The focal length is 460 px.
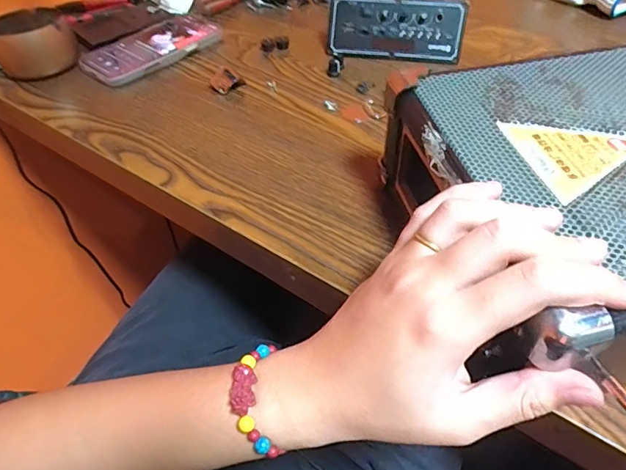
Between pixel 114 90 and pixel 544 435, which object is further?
pixel 114 90

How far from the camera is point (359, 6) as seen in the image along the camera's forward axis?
1.664ft

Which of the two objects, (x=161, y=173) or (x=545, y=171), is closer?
(x=545, y=171)

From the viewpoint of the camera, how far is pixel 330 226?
356 millimetres

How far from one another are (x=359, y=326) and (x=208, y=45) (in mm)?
437

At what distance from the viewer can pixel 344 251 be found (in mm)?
341

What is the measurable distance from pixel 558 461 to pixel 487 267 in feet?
2.106

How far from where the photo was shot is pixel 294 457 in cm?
32.5

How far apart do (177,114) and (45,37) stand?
0.156 m

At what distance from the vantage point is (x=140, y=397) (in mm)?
269

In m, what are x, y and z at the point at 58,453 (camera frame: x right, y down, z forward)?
(-0.149, 0.128, 0.264)

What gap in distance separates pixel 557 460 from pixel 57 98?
0.824m

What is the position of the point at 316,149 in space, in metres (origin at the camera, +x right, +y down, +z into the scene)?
(0.003, -0.077, 0.415)

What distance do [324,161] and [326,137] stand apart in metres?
0.035

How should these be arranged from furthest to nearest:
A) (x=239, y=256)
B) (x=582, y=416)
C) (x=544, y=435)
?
(x=239, y=256) > (x=544, y=435) > (x=582, y=416)

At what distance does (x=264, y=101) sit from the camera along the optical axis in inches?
18.45

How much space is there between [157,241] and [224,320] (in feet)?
1.609

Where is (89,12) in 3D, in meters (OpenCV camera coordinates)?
(-0.279, -0.276, 0.572)

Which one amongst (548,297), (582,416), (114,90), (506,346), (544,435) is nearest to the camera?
(548,297)

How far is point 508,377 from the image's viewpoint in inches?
8.12

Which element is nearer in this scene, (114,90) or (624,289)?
(624,289)

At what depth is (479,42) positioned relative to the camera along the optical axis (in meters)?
0.548

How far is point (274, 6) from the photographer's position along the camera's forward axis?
61.3 cm
